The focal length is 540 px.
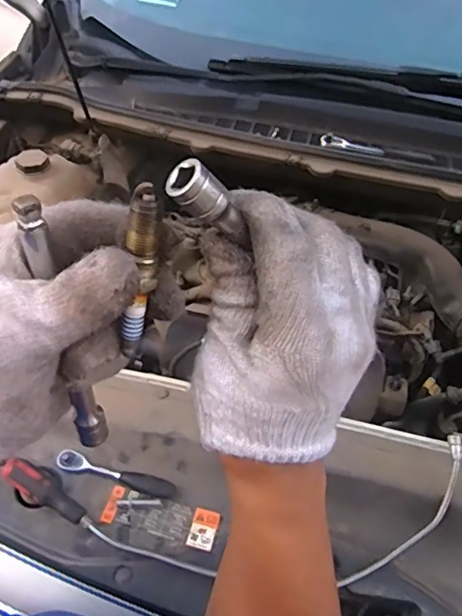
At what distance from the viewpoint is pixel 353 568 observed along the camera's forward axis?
22.89 inches

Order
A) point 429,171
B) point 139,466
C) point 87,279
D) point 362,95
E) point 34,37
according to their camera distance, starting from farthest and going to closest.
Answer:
1. point 34,37
2. point 362,95
3. point 429,171
4. point 139,466
5. point 87,279

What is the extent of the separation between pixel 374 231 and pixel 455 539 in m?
0.596

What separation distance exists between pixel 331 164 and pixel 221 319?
2.397 feet

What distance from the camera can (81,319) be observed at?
223 mm

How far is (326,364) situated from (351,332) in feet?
0.073

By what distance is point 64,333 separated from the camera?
0.735 ft

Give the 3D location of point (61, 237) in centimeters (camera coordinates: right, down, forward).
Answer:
(-7.4, -3.1, 23.5)

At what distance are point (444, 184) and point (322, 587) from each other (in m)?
0.758

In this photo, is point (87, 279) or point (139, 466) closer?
point (87, 279)

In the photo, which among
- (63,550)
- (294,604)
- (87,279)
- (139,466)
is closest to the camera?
(87,279)

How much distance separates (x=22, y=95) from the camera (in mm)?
1035

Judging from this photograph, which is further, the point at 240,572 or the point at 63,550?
the point at 63,550

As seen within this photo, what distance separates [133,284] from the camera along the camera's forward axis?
21.9cm

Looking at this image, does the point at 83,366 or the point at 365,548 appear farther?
the point at 365,548

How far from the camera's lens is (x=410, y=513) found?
58.5 cm

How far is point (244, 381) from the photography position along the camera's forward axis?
0.757ft

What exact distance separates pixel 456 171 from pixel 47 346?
0.869 meters

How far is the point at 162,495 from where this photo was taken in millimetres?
620

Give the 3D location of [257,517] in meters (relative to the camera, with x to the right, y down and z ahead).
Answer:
(0.013, 0.103, 0.262)

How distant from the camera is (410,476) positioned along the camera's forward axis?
1.971ft

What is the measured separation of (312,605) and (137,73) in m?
1.057

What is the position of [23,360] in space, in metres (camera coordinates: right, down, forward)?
(-0.085, 0.022, 0.221)
